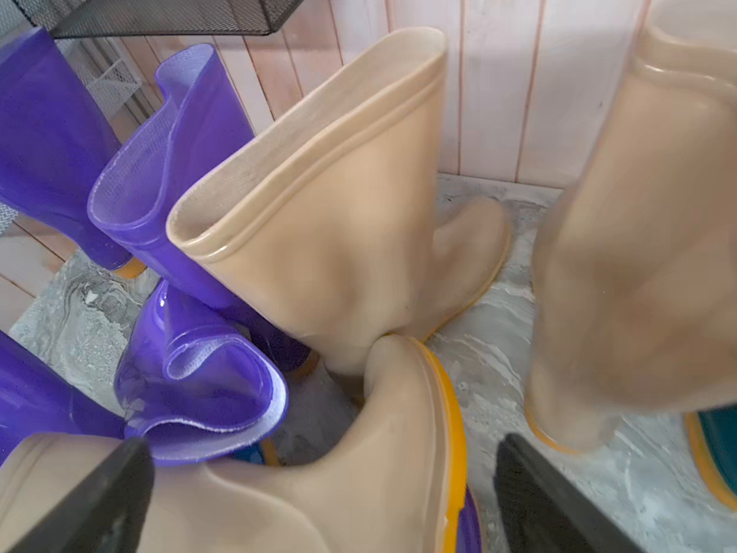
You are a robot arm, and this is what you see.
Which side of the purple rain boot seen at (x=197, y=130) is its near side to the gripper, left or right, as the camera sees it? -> right
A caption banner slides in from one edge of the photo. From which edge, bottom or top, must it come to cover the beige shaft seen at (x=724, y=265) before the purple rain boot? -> bottom
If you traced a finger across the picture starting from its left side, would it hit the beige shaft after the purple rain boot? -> yes
